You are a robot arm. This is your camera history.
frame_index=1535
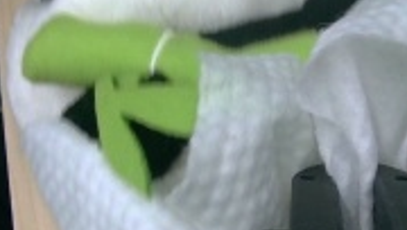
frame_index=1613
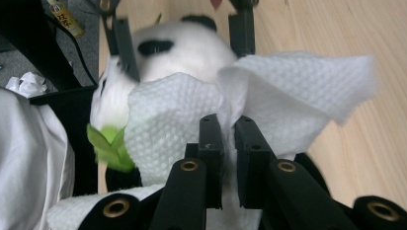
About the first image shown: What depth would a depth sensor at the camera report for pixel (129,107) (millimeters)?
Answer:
117 millimetres
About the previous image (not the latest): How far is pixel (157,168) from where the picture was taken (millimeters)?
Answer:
107 millimetres
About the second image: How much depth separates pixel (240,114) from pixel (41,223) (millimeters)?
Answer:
151 millimetres
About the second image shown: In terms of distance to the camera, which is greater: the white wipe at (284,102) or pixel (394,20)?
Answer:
pixel (394,20)
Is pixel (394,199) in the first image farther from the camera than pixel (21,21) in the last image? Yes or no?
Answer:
no
